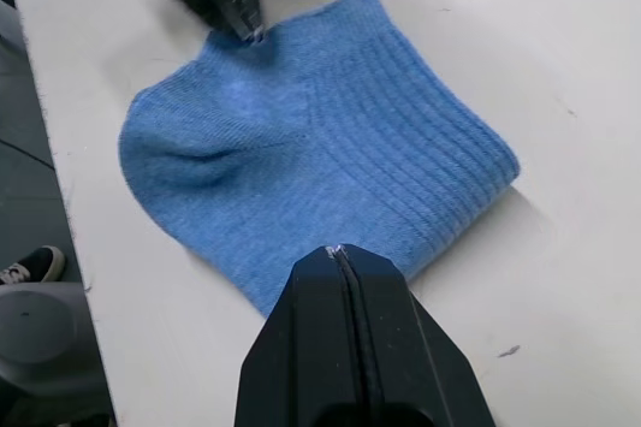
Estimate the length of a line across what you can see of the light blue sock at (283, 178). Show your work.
Physical span ≈ 9.1 cm
Edge pixels: (197, 253), (421, 59)
Span in the image = √((421 - 197)² + (253 - 59)²) = 296 px
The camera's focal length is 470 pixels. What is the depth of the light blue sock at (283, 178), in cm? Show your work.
Depth = focal length · physical span / span in the image = 470 · 9.1 / 296 = 14.4 cm
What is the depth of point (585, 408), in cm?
10.7
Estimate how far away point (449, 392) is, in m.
0.061
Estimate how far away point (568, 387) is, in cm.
11.0
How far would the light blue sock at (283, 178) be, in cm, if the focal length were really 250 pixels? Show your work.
Depth = focal length · physical span / span in the image = 250 · 9.1 / 296 = 7.7 cm
